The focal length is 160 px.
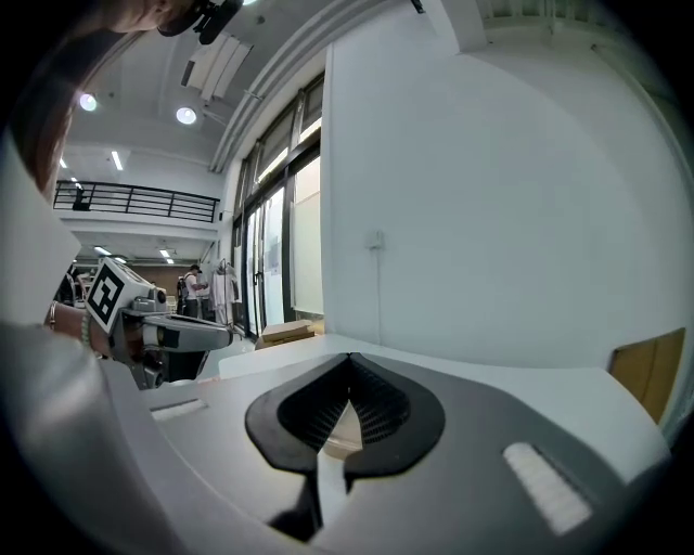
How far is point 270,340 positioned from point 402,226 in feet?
2.98

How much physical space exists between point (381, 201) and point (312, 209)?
1.11 meters

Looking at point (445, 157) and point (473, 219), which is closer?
point (473, 219)

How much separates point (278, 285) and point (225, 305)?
5.051 feet

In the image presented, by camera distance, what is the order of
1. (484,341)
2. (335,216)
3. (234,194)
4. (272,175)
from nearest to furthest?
(484,341)
(335,216)
(272,175)
(234,194)

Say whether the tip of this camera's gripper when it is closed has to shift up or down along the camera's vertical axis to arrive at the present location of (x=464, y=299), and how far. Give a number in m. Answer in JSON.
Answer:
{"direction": "down", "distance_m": 0.046}

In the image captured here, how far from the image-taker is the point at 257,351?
648 millimetres

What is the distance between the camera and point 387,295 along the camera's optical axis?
0.76 metres

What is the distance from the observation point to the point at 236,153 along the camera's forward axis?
345.8cm

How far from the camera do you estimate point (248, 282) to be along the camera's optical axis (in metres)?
2.78

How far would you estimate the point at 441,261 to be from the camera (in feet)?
1.98

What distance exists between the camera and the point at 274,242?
2.13 m

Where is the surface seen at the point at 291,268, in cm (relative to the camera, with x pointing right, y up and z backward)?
(-66.3, 6.8, -189.0)

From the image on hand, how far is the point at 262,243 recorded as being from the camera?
94.21 inches

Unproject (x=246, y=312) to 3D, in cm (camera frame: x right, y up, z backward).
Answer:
(-189.9, -74.0, -277.4)

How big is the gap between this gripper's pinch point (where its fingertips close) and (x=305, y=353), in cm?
64.0

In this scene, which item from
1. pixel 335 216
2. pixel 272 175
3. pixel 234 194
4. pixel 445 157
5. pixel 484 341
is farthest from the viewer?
pixel 234 194

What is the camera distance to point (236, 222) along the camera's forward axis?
3.45m

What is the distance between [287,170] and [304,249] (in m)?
1.19

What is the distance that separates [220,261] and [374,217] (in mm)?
3130

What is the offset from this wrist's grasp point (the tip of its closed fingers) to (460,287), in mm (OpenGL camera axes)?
(447, -1, -447)

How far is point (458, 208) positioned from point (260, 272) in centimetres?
252.6

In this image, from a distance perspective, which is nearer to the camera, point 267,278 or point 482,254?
point 482,254

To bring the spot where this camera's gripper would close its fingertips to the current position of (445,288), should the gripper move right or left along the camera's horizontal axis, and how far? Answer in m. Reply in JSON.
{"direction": "right", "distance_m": 0.401}

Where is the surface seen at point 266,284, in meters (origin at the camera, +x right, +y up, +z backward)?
(-1.194, -0.158, -2.274)

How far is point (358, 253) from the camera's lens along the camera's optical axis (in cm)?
86.5

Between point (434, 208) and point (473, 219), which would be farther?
point (434, 208)
